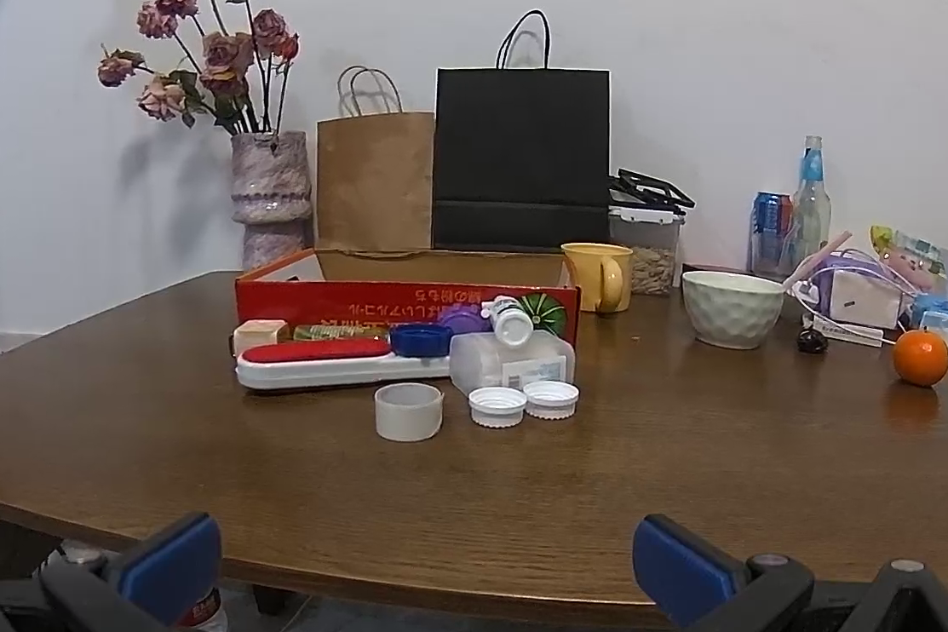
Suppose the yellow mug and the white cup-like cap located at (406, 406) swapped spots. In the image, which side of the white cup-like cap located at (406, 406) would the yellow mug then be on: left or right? left
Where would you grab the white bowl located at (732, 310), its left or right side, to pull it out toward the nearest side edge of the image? right
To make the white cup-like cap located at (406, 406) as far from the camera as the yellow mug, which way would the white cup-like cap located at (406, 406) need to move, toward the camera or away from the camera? away from the camera
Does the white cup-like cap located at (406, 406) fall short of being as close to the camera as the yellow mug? no
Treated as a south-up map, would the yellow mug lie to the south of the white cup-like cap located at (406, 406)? yes
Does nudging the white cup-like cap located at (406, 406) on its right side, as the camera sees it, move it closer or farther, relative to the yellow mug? farther
